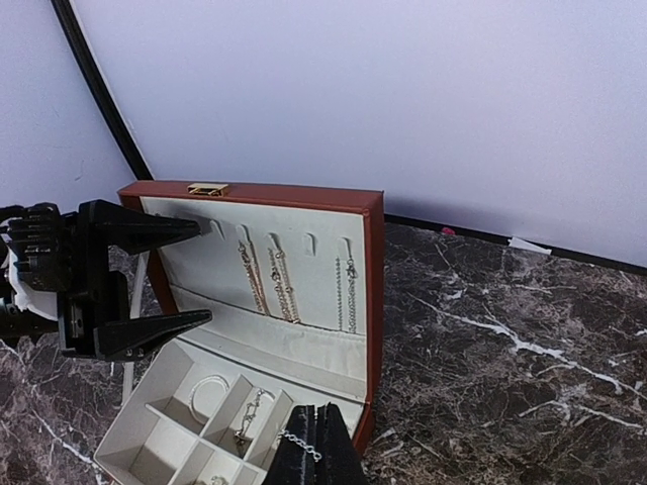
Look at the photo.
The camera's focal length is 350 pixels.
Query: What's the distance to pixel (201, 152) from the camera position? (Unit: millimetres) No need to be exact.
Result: 654
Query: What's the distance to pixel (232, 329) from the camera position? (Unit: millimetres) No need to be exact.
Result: 322
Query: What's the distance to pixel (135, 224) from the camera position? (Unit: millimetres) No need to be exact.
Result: 220
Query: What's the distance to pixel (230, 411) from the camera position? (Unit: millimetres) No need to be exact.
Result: 324
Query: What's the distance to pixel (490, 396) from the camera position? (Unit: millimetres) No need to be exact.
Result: 288
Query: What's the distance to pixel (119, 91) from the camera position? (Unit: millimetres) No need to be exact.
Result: 641
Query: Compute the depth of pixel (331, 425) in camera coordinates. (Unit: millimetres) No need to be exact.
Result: 78
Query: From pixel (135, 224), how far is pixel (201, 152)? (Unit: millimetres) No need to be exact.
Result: 477
